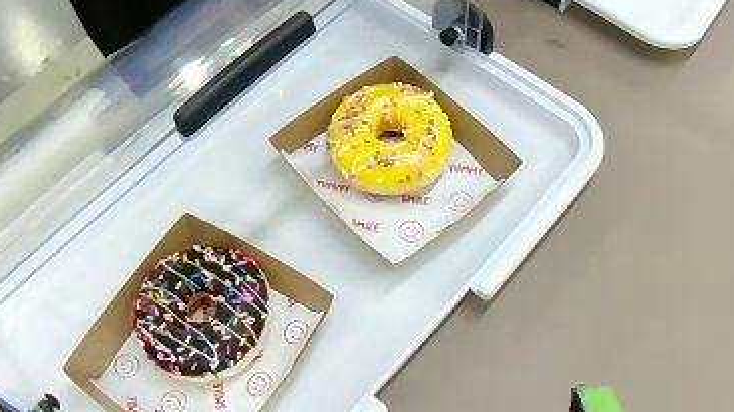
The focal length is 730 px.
quick one: does the yellow donut at (391, 131) move right or left to get to the sprinkled chocolate donut at (204, 298)?
=> left
Is the measured width of the yellow donut at (391, 131) below 6 inches? True or false?
=> True.
which way does the sprinkled chocolate donut at (204, 298) move in the image to get to the yellow donut at (391, 131), up or down?
=> up
